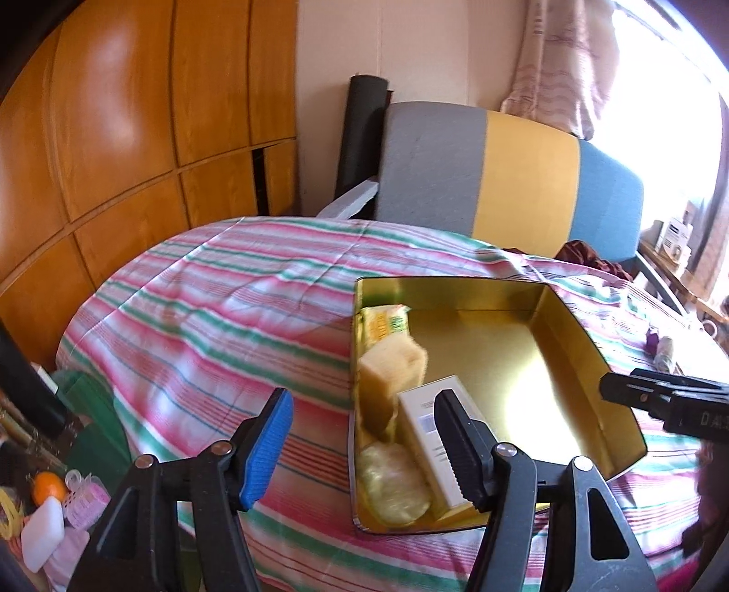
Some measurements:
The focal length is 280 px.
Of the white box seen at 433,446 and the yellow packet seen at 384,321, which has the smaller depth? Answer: The white box
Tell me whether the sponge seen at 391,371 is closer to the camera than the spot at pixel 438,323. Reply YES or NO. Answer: YES
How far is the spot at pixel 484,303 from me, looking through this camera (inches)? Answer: ~14.2 in
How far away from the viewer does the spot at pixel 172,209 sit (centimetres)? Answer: ~65.9 cm
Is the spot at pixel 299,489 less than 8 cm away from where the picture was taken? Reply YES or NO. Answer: NO
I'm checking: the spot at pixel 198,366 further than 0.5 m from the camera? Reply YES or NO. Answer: NO
